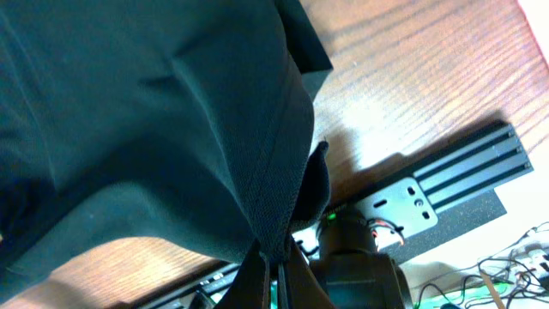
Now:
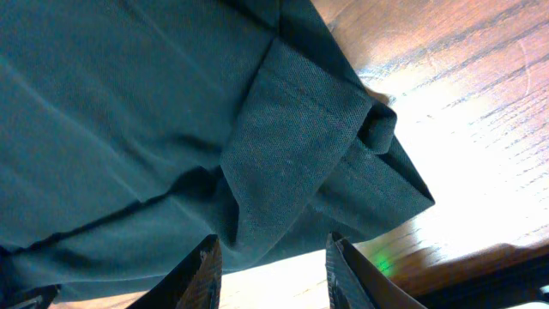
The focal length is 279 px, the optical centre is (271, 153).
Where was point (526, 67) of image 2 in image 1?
[399, 41]
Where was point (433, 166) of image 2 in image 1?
[356, 97]
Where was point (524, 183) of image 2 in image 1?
[404, 110]
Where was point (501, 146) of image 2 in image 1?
[391, 86]
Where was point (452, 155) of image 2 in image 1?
[366, 90]
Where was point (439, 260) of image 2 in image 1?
[361, 166]
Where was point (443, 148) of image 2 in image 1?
[362, 86]
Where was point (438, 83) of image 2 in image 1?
[358, 46]
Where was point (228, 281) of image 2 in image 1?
hidden
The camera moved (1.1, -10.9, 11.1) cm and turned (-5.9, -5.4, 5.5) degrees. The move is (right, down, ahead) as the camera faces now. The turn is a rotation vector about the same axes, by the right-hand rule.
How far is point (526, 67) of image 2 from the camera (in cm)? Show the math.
In image 1: (399, 41)
Lens distortion: small
Without the rotation = (399, 41) rotated by (5.9, 5.4, -5.5) degrees = (426, -15)
Disparity in x = 426 - 526 = -100 px
Pixels from centre = 426 - 271 = 155 px
Depth = (focal length * move right - pixels from centre * move ahead) / disparity = (279 * 1.1 - 155 * 11.1) / (-100) = (306.9 - 1720.5) / (-100) = -1413.6 / (-100) = 14.1 cm
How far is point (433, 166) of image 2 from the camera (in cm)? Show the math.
In image 1: (356, 97)
Lens distortion: small
Without the rotation = (356, 97) rotated by (5.9, 5.4, -5.5) degrees = (381, 54)
Disparity in y = 54 - 166 = -112 px
Pixels from centre = 54 - 153 = -99 px
Depth = (focal length * move down - pixels from centre * move ahead) / disparity = (279 * (-10.9) - (-99) * 11.1) / (-112) = (-3041.1 - (-1098.9)) / (-112) = -1942.2 / (-112) = 17.3 cm
